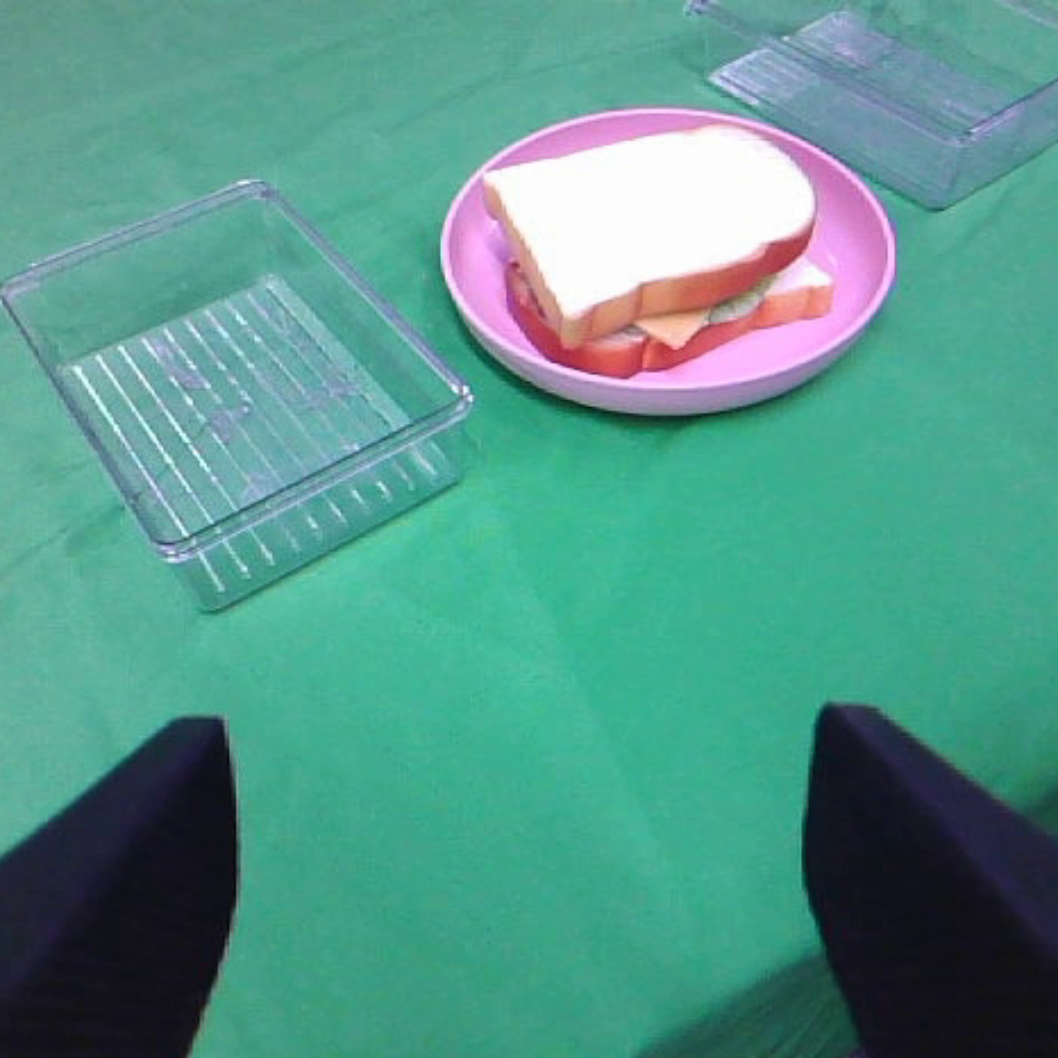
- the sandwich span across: 139mm
